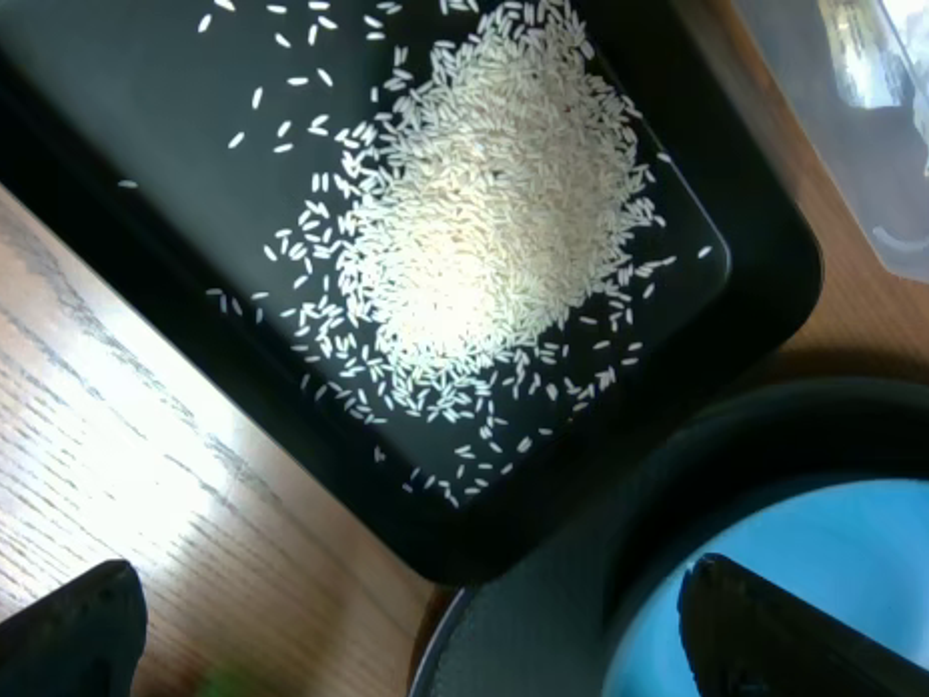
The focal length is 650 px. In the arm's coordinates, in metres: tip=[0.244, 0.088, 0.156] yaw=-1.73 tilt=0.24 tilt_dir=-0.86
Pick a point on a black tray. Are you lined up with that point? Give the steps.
Black tray: pixel (57, 143)
Going straight down, the gripper lands at: (348, 333)
Error right in the picture ≈ -0.099 m
Error up in the picture ≈ 0.069 m
Picture right, in the arm's axes = (cos(yaw), sin(yaw)) = (cos(-1.73), sin(-1.73)) = (-0.159, -0.987)
Picture up, in the arm's axes = (-sin(yaw), cos(yaw)) = (0.987, -0.159)
Move = error right × picture right + error up × picture up = -0.099 × (-0.159, -0.987) + 0.069 × (0.987, -0.159) = (0.084, 0.087) m
Goal = tip + move = (0.244, 0.088) + (0.084, 0.087) = (0.328, 0.175) m
Length of the move = √(0.084² + 0.087²) = 0.121 m
Lined up (within 0.02 m)? 0.121 ≥ 0.02, so no
